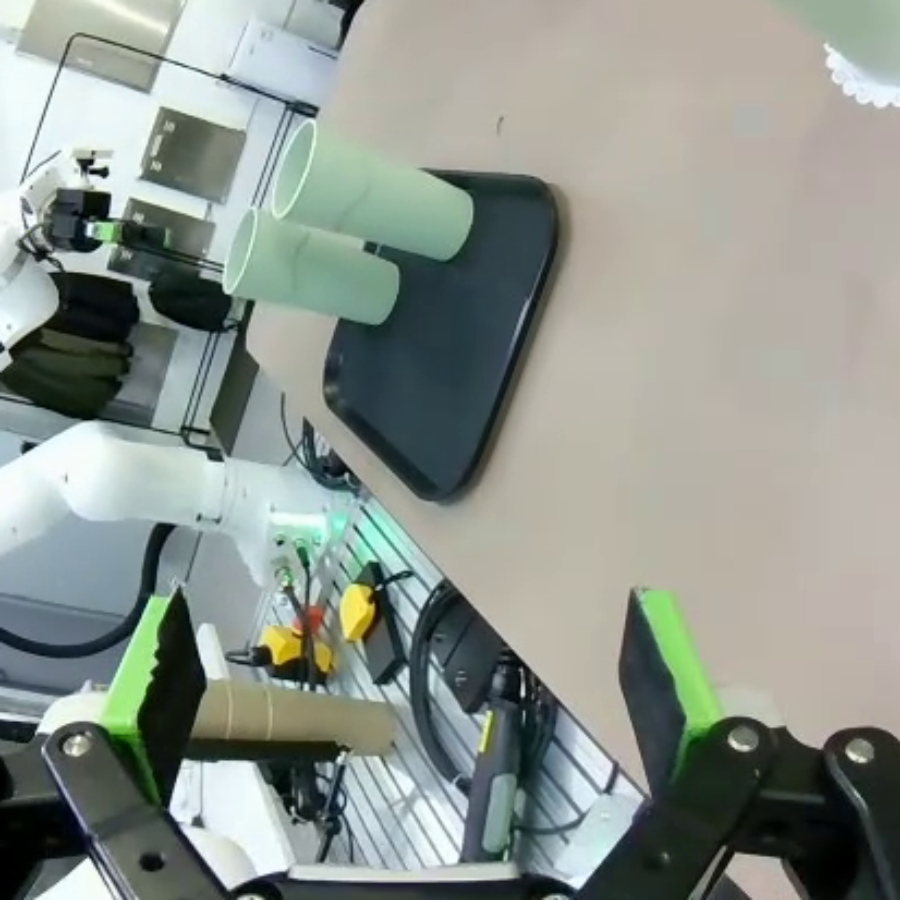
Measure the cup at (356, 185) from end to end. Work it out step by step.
Real size ≈ 17.0 cm
Opposite edges: (281, 165), (470, 216)
Apparent size = √((470 − 281)² + (216 − 165)²) = 196 px
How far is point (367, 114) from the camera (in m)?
0.975
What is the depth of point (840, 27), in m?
0.282
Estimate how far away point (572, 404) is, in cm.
50.4
